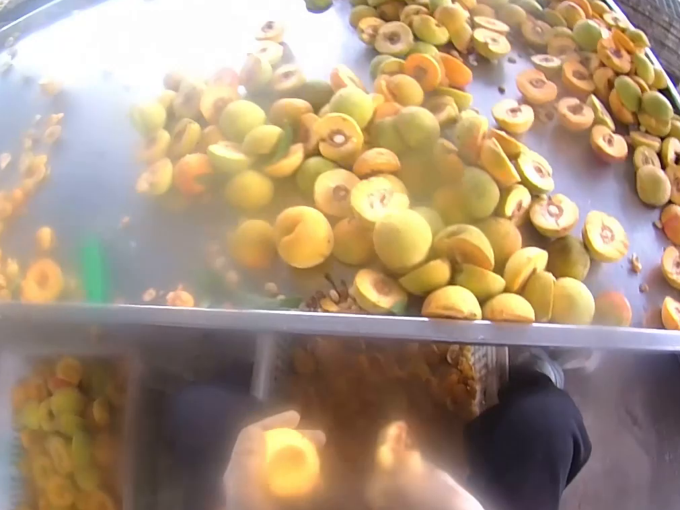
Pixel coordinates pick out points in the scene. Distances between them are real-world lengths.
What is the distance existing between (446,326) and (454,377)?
0.30 meters

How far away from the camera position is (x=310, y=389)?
2.221 ft

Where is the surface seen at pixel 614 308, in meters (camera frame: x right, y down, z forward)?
(0.327, 0.045, 0.406)

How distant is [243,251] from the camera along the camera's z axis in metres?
0.48

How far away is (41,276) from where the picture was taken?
1.568ft

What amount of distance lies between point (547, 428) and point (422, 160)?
334 mm

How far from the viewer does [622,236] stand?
0.43 meters

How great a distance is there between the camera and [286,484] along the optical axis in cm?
31.9

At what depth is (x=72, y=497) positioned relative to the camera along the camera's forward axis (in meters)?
0.51

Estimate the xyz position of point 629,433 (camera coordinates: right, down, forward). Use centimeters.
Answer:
(67.0, 34.6, 69.1)

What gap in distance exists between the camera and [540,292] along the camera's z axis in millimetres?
403

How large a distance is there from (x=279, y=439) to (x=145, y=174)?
405 mm

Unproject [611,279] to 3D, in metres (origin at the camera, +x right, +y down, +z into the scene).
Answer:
(0.354, 0.015, 0.451)

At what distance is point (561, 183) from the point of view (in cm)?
52.2

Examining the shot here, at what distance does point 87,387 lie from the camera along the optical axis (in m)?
0.64
